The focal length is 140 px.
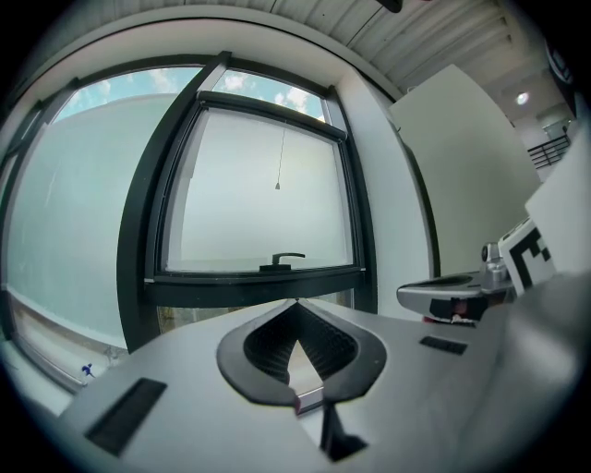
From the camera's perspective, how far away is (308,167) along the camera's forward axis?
2.253 ft

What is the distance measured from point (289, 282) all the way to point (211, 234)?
327 mm

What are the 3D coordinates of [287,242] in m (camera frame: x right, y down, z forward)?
(-0.035, 0.032, 0.568)

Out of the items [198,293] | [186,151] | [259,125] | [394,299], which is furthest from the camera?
[259,125]

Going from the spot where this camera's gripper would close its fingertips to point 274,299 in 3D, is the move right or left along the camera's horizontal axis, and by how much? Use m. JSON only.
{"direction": "left", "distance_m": 0.081}

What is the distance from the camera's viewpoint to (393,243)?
536 millimetres

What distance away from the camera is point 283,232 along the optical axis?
56.9 cm

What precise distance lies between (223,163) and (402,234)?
0.797 meters

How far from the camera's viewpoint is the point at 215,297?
372 mm

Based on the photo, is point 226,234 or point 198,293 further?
point 226,234

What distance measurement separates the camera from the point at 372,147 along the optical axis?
2.054 ft

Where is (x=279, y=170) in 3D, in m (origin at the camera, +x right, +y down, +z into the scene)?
(-0.078, -0.298, 0.610)

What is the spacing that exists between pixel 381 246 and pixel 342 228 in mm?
216

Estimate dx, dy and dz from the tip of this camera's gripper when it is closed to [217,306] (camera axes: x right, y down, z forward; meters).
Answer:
(-0.251, 0.168, 0.261)

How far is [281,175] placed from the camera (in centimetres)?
60.8

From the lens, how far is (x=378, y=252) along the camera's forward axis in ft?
2.001

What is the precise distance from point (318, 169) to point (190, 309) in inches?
33.47

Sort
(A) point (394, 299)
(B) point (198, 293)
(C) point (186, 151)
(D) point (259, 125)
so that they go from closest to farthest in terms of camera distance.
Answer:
(B) point (198, 293) < (C) point (186, 151) < (A) point (394, 299) < (D) point (259, 125)

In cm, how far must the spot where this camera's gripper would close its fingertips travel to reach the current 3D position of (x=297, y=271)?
40.7

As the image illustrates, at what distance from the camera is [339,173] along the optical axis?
0.750 meters

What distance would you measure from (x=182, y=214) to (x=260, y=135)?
0.518m

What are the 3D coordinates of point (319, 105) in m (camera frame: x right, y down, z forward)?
(0.199, -1.079, 0.912)

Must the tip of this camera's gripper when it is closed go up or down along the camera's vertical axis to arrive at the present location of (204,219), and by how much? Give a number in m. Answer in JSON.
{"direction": "up", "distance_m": 0.108}

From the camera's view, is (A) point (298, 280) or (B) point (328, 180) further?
(B) point (328, 180)

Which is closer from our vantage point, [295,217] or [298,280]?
[298,280]

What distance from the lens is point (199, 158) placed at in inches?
18.24

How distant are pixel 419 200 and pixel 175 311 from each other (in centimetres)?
98.6
